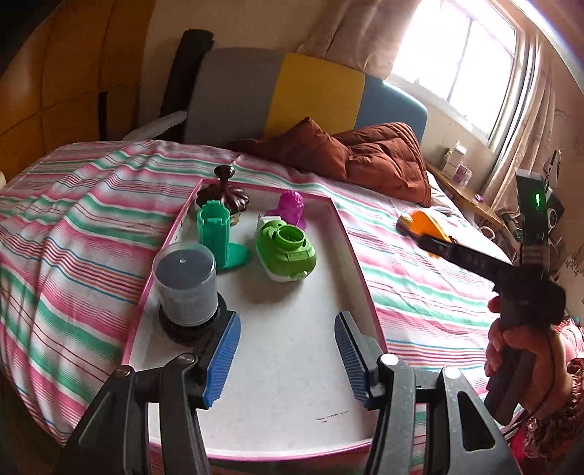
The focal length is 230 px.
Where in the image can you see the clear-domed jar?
[185,287]

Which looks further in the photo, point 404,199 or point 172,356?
point 404,199

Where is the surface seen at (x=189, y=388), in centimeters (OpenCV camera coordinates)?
(-3.4, 4.6, 6.3)

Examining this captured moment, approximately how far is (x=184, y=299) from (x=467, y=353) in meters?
0.33

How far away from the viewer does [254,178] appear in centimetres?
37.0

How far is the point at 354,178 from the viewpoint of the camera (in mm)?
450

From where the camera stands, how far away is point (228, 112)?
32.37 inches

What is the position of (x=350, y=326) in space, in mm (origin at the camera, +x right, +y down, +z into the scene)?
(30, 33, 98)

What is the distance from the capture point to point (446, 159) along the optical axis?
1.11 metres

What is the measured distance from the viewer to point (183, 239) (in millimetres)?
230

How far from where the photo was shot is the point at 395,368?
68 millimetres

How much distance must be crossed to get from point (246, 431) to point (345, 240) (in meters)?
0.22

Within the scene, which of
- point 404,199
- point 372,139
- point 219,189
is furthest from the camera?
point 372,139

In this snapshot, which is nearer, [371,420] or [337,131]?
[371,420]

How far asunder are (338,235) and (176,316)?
205 mm

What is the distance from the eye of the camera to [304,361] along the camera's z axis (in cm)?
16.6

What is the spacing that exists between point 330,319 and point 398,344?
8.0 cm

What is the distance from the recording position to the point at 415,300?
255 mm
